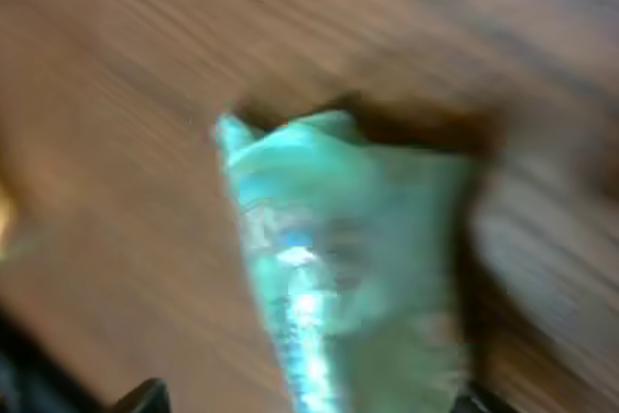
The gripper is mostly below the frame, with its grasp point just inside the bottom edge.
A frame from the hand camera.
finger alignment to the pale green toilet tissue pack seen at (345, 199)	Right 1 cm; up 3 cm
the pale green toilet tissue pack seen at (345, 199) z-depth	11 cm
